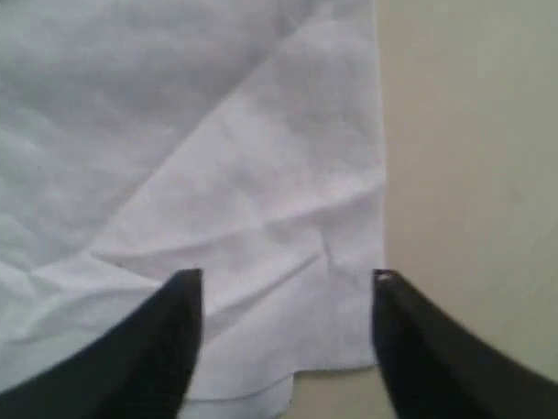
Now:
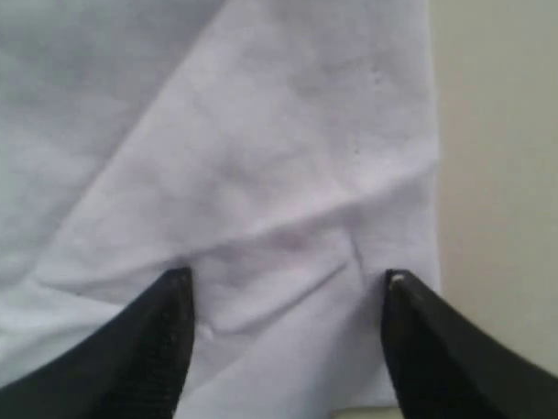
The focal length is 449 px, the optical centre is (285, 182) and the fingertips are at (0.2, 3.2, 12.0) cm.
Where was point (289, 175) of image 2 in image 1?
[282, 186]
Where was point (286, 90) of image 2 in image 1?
[284, 128]
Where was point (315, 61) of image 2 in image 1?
[305, 110]
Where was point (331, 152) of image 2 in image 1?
[312, 173]
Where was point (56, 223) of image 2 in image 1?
[110, 210]
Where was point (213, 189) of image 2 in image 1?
[228, 193]
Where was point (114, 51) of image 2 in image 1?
[169, 93]
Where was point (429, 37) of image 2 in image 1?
[381, 102]
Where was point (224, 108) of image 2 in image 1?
[240, 136]
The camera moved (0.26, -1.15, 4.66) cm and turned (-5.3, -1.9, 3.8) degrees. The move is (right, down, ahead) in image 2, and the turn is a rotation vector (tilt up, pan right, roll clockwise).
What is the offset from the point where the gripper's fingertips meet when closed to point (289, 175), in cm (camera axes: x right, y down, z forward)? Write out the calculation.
Same point in image 1: (282, 186)
Lens distortion: small
With the camera's turn undone = (282, 186) rotated by (5.3, 1.9, -3.8) degrees = (296, 144)
Shift in y = 144 - 175 = -31 px
Pixels from centre = 144 - 182 = -38 px
Depth = (focal length * move down - pixels from centre * move ahead) / shift = (449 * (-1.15) - (-38) * 4.66) / (-31) = (-516.35 - (-177.08)) / (-31) = -339.27 / (-31) = 10.9 cm
Right of the camera = (x - centre x) * depth / focal length = (289 - 285) * 10.9 / 449 = 0.1 cm
Down from the camera = (y - centre y) * depth / focal length = (175 - 182) * 10.9 / 449 = -0.2 cm
From the fingertips = (right, down, depth) - fingertips = (0.1, -0.2, 10.9) - (0.2, 3.2, 12.0) = (-0.1, -3.4, -1.1) cm
Between the fingers? no
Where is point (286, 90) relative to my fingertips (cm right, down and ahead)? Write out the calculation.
Same point in image 1: (284, 128)
Lens distortion: small
With the camera's turn undone = (284, 128) rotated by (5.3, 1.9, -3.8) degrees = (294, 85)
Shift in x = 294 - 286 = 8 px, too small to triangulate
Estimated depth ~ 10.6 cm
Right of the camera = (x - centre x) * depth / focal length = (286 - 285) * 10.6 / 449 = 0.0 cm
Down from the camera = (y - centre y) * depth / focal length = (90 - 182) * 10.6 / 449 = -2.2 cm
From the fingertips = (right, down, depth) - fingertips = (0.0, -2.2, 10.6) - (0.2, 3.2, 12.0) = (-0.2, -5.4, -1.4) cm
Between the fingers? no
